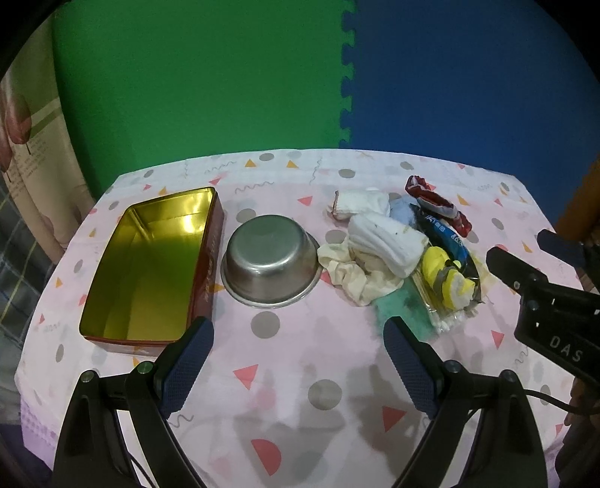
How far is the steel bowl @ x=272, y=261 away from the cream cloth @ x=353, y=272?

About 0.086 m apart.

Can you tell whether the steel bowl is broader than 0.2 m? (yes/no)

no

What's the range from the camera to the folded white sock?

Around 0.207 m.

Which is closer to the camera if you compare the open red toffee tin and the pink patterned tablecloth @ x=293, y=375?

The pink patterned tablecloth.

